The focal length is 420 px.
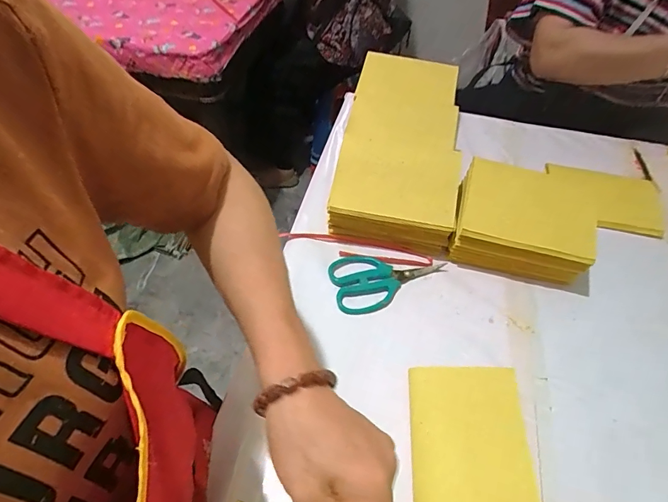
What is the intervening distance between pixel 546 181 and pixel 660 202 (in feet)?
0.852

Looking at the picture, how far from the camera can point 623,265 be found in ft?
1.940

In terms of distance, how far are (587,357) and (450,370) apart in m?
0.185

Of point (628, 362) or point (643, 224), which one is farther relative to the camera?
point (643, 224)

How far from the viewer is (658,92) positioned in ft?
2.919

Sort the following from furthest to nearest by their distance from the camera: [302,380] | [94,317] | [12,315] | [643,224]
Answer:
[643,224]
[302,380]
[94,317]
[12,315]

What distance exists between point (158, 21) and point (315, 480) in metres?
1.380

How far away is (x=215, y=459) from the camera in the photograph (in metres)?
0.409

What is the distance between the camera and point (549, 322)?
1.699 ft

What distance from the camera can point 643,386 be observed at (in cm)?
47.8

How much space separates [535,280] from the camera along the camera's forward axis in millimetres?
562

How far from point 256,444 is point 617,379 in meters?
0.411

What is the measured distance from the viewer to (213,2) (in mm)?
1328

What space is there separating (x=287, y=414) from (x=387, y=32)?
1.508 metres

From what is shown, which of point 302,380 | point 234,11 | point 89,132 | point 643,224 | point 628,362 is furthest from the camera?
point 234,11

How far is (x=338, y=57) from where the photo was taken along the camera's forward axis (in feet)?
5.107

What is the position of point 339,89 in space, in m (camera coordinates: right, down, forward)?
(0.023, -0.683, 1.774)

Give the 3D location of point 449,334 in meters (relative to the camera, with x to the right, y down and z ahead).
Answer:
(0.141, 0.102, 0.510)

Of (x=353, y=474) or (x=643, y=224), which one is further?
(x=643, y=224)

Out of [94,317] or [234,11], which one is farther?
[234,11]

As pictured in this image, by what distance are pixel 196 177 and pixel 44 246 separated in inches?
4.73

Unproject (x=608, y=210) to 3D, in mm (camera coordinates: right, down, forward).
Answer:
(423, -62, 644)

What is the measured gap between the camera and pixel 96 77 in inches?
8.17
